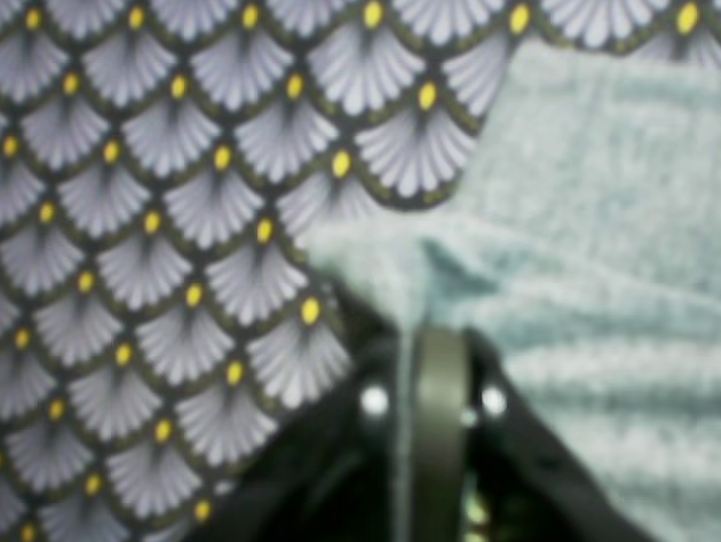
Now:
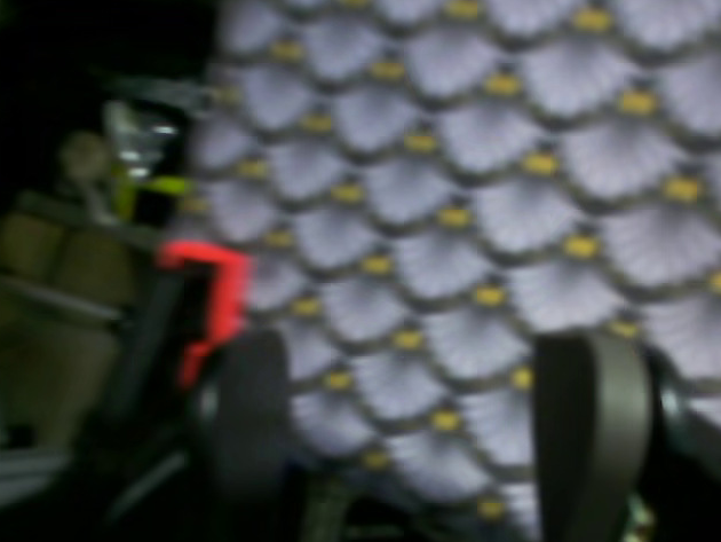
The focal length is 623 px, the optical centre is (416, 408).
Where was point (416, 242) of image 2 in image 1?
[21, 434]
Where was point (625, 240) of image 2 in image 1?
[192, 419]
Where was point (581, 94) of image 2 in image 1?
[139, 282]
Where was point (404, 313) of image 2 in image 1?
[20, 508]
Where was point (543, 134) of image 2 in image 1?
[113, 322]
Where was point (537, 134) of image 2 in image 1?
[108, 322]
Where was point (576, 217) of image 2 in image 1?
[150, 400]
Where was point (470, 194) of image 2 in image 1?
[61, 383]
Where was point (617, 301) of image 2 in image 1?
[194, 480]
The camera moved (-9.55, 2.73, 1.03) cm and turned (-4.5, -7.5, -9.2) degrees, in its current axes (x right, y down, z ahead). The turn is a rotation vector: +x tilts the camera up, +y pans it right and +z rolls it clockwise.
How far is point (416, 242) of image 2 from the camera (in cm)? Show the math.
In image 1: (21, 434)
Lens distortion: small
With the camera's turn undone = (21, 434) rotated by (4.5, 7.5, 9.2) degrees = (130, 332)
Disparity in x = 130 − 416 = -286 px
Pixels from centre = 130 − 416 = -286 px
Depth = (focal length × move right − pixels from centre × move ahead) ÷ disparity = (623 × (-9.55) − (-286) × 1.03) ÷ (-286) = (-5949.65 − (-294.58)) ÷ (-286) = -5655.07 ÷ (-286) = 19.8 cm
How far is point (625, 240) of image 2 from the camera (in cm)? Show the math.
In image 1: (192, 419)
Lens distortion: small
With the camera's turn undone = (192, 419) rotated by (4.5, 7.5, 9.2) degrees = (284, 342)
Disparity in x = 284 − 625 = -341 px
Pixels from centre = 284 − 416 = -132 px
Depth = (focal length × move right − pixels from centre × move ahead) ÷ disparity = (623 × (-9.55) − (-132) × 1.03) ÷ (-341) = (-5949.65 − (-135.96)) ÷ (-341) = -5813.69 ÷ (-341) = 17.0 cm
